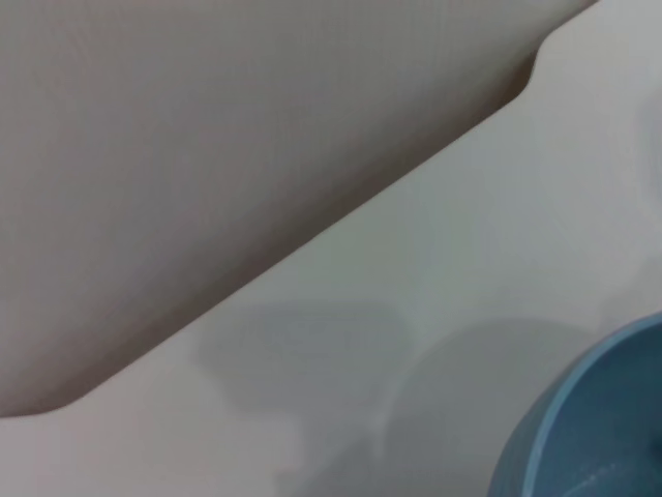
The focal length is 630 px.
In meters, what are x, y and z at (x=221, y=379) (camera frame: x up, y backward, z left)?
(-0.063, -0.311, 0.050)

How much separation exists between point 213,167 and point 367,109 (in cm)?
9.9

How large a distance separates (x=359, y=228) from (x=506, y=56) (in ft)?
0.520

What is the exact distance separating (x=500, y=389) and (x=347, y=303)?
8.5 centimetres

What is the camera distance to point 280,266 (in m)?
0.341

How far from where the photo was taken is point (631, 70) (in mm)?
393

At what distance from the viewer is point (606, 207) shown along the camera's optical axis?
346 millimetres

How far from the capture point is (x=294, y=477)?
0.937 ft

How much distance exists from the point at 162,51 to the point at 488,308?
0.643 feet

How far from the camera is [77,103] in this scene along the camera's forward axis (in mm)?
227

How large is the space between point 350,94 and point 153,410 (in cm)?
18.6

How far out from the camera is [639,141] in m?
0.366

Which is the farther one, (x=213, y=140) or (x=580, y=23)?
(x=580, y=23)

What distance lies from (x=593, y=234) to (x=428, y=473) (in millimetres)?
155

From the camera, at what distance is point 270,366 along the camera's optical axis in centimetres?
31.3

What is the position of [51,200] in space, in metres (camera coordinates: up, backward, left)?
(0.020, -0.250, 0.107)

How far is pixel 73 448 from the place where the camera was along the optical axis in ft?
0.981

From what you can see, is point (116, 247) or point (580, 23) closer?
point (116, 247)

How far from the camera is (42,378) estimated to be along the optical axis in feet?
1.067

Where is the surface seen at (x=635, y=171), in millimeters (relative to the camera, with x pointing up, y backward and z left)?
(45, -356, -174)
